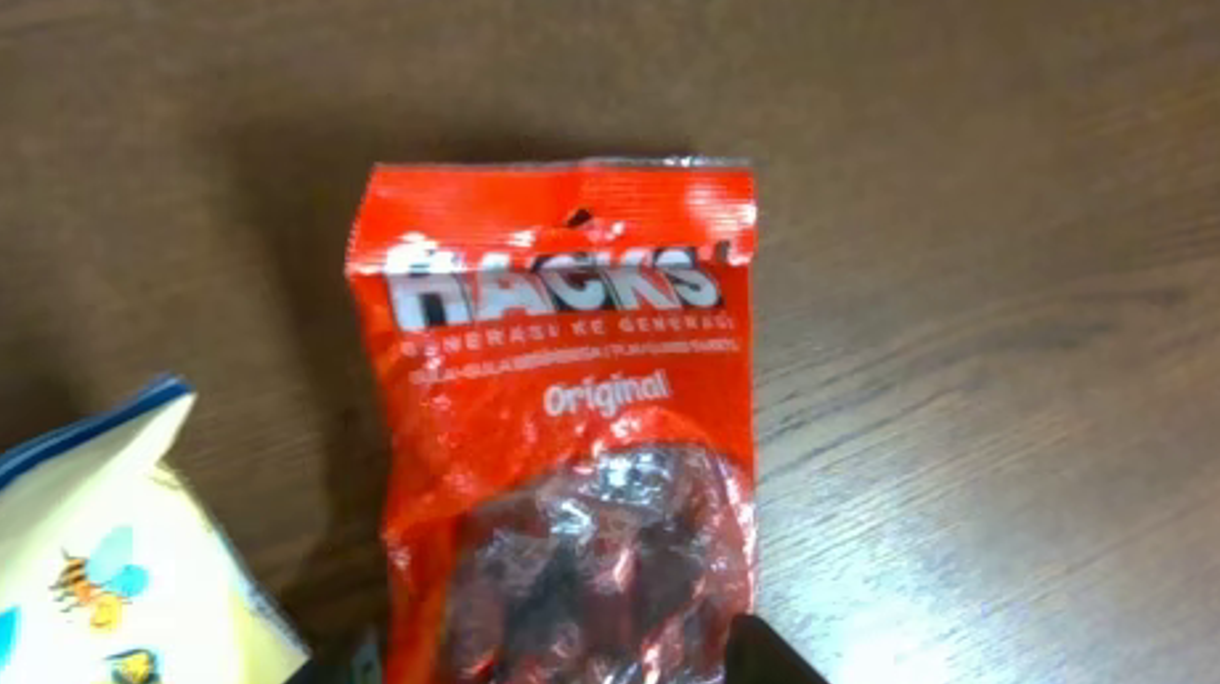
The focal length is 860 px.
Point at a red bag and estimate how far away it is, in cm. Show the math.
Pixel: (547, 277)
Edge pixels: (389, 495), (752, 486)
Size in pixels = √((752 - 389)² + (495 - 486)²) = 363 px
True size ≈ 8.2 cm
Depth = focal length · true size / size in pixels = 860 · 8.2 / 363 = 19.4 cm
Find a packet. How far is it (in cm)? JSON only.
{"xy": [30, 664], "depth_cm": 14.7}
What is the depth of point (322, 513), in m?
0.22
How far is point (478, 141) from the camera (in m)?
0.23
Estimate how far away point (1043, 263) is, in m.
0.29
